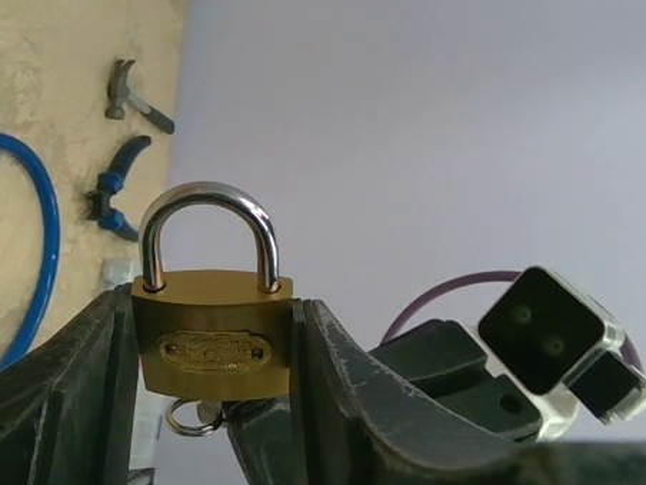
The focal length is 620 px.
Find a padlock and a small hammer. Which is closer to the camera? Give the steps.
Padlock: pixel (212, 314), depth ≈ 13.1 cm
Small hammer: pixel (120, 92), depth ≈ 60.5 cm
Compare the depths: 13.1 < 60.5
Closer to the camera: padlock
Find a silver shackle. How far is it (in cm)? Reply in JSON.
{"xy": [200, 192], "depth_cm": 12.7}
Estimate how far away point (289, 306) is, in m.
0.134
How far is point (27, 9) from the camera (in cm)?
46.5
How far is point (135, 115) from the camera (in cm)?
67.0
